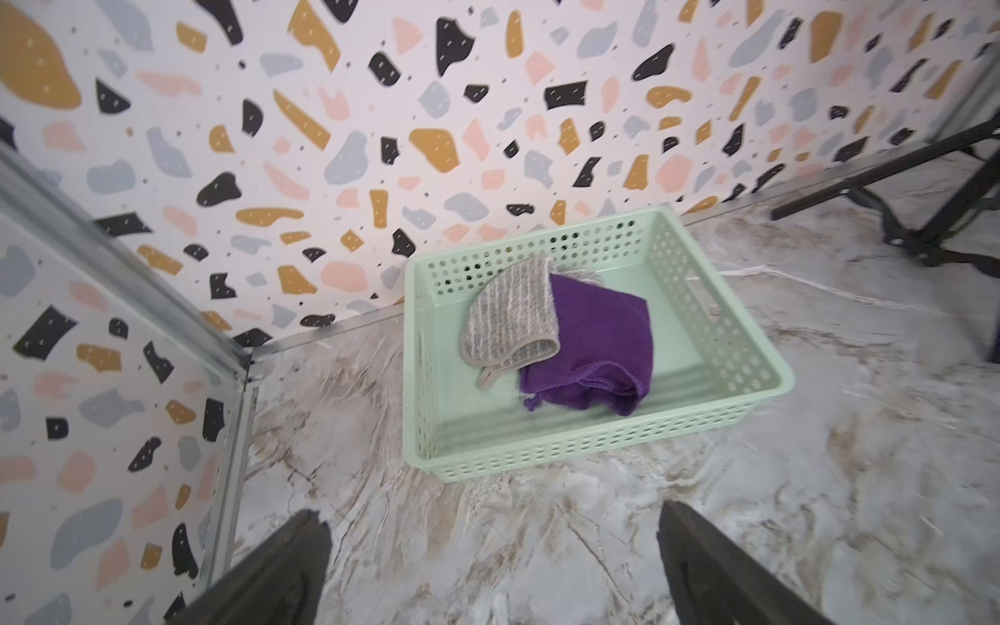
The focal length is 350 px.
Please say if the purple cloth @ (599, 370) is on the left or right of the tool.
Right.
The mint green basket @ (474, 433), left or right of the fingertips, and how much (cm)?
2cm to the left.
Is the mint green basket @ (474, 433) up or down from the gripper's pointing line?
Down.
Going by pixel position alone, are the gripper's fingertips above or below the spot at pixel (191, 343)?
Below.
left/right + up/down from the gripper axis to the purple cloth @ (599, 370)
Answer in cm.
11cm to the right, 12cm down.
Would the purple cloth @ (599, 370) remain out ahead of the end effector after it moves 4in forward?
Yes.
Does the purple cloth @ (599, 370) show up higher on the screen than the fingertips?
Yes.
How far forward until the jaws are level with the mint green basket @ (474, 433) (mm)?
227mm.
